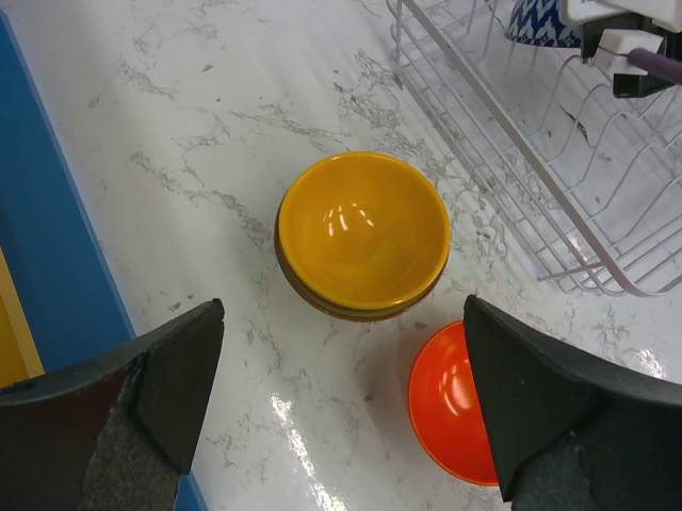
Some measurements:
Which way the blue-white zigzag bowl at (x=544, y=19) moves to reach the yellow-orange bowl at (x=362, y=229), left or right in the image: left.
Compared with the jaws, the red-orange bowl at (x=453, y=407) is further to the right in the image.
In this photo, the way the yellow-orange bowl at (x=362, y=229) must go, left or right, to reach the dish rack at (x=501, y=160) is right.
